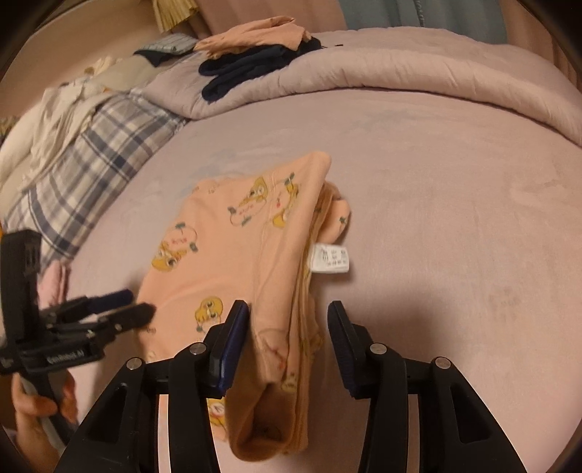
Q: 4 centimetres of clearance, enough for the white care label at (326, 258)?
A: yep
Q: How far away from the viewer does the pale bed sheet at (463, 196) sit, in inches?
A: 6 inches
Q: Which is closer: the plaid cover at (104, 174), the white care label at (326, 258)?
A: the white care label
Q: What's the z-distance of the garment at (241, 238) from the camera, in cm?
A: 16 centimetres
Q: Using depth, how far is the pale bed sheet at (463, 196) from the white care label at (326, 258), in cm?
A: 16 centimetres
